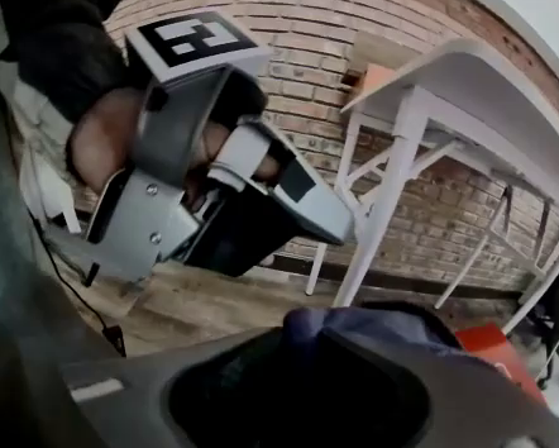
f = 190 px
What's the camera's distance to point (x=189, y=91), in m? roughly 0.073 m
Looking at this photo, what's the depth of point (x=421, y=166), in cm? roughly 28.1 cm
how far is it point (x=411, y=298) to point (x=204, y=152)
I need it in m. roughly 1.153 m
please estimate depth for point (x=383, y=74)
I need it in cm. roughly 32.3 cm
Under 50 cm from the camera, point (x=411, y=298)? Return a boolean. false
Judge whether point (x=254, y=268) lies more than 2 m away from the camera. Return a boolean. false
